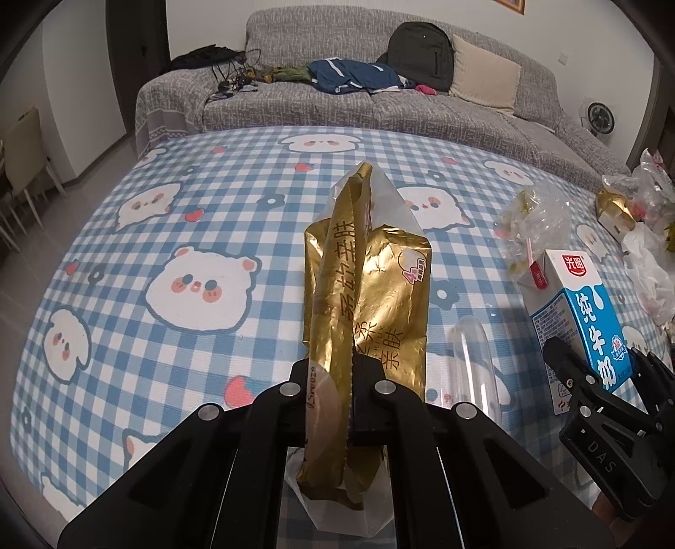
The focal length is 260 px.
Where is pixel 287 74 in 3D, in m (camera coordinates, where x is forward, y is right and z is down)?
(0.851, -0.204, -0.866)

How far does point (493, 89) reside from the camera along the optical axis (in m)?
0.896

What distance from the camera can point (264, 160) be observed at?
1.042ft

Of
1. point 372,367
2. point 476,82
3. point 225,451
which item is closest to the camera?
point 225,451

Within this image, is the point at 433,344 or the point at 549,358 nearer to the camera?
the point at 549,358

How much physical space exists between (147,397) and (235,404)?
0.070 meters

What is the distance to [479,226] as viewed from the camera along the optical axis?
0.840ft

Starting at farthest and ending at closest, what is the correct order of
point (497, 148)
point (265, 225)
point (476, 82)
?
point (476, 82)
point (497, 148)
point (265, 225)

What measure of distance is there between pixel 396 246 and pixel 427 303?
4.0 cm

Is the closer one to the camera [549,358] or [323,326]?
[323,326]

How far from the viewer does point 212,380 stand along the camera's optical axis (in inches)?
5.85

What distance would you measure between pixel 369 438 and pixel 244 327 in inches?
5.23

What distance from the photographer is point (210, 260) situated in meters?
0.210

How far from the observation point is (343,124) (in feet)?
2.452

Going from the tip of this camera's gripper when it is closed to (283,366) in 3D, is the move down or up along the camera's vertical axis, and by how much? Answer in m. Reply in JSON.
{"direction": "down", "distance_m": 0.023}

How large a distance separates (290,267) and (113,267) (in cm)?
19.7

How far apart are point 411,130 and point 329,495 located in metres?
0.895

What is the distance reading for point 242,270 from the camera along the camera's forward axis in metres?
0.204

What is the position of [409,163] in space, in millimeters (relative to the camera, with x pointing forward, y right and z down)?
(331, 105, -161)

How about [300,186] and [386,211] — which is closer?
[386,211]

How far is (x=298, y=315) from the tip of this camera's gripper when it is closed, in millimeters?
59

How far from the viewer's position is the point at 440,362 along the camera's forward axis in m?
0.164

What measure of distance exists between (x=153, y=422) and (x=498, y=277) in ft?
1.016

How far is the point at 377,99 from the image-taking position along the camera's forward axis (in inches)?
30.71

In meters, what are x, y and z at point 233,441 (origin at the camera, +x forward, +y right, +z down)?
(0.061, -0.030, 0.049)

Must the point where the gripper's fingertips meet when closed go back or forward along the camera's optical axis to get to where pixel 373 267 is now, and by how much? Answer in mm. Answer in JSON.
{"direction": "forward", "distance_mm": 21}

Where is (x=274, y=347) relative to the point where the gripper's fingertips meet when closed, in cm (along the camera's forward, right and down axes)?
(3.6, -4.0, 1.2)
